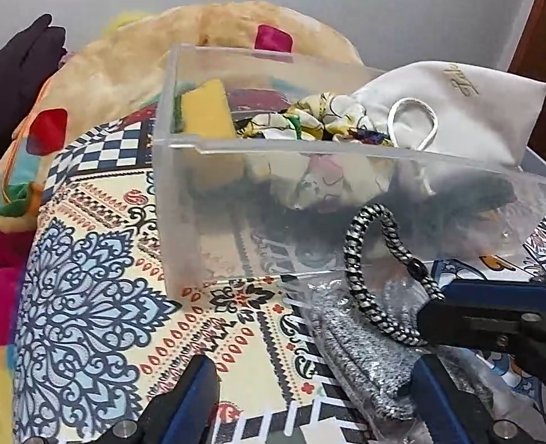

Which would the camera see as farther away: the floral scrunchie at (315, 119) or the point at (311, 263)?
floral scrunchie at (315, 119)
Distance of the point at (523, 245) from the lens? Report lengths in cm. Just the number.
23.5
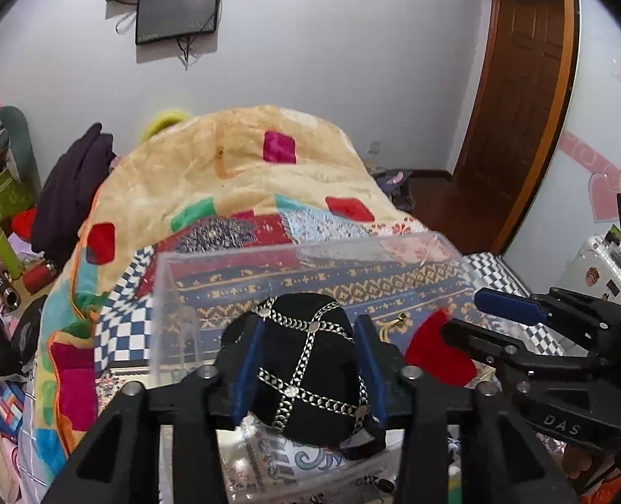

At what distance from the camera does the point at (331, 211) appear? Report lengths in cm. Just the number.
51.9
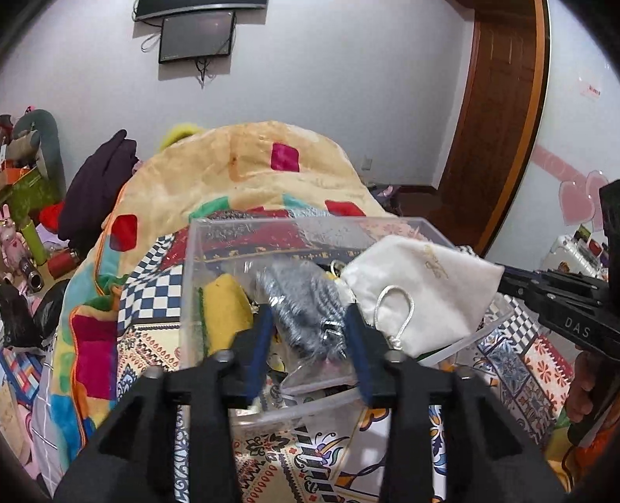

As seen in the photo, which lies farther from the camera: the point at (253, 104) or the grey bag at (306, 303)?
point at (253, 104)
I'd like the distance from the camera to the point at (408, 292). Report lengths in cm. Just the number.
15.5
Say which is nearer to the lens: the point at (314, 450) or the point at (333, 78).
point at (314, 450)
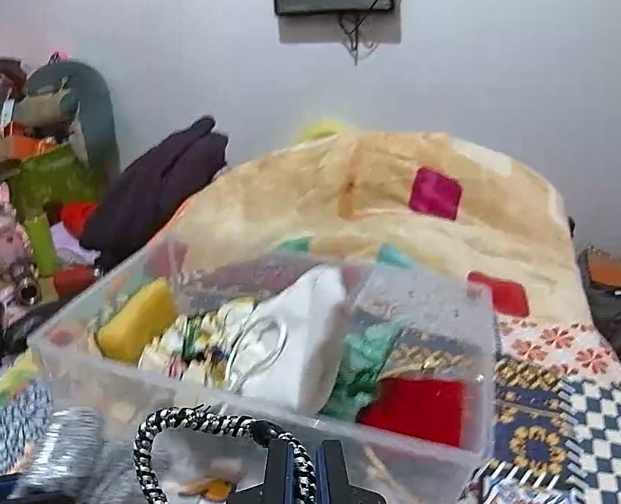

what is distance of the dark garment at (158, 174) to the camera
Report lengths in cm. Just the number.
92.9
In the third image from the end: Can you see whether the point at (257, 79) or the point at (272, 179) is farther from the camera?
point at (257, 79)
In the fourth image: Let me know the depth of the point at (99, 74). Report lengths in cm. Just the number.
164.4
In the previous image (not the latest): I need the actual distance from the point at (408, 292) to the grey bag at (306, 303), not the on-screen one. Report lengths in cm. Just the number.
7.1
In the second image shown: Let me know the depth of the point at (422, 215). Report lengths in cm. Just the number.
156.0
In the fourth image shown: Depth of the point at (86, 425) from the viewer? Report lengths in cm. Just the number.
17.4
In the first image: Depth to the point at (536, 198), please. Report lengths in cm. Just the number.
17.3
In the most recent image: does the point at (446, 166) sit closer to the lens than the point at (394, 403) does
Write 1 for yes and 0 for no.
0
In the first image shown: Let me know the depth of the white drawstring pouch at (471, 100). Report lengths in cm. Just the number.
16.7
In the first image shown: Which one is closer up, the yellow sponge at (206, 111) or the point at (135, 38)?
yellow sponge at (206, 111)
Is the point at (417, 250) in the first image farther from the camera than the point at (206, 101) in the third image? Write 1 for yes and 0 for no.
0
